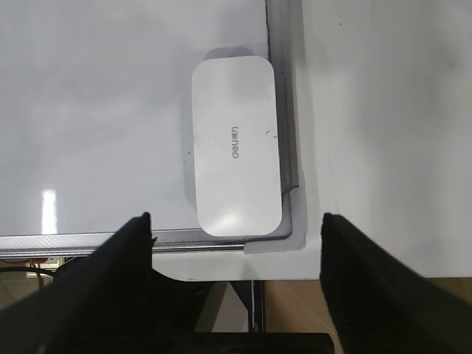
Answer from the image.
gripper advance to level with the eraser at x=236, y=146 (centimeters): 14.7
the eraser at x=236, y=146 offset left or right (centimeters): 0.4 right
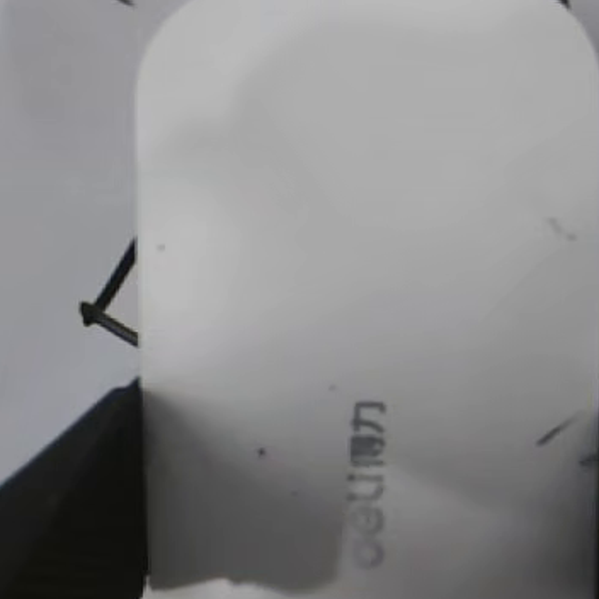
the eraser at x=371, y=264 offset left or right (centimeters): 0.1 right
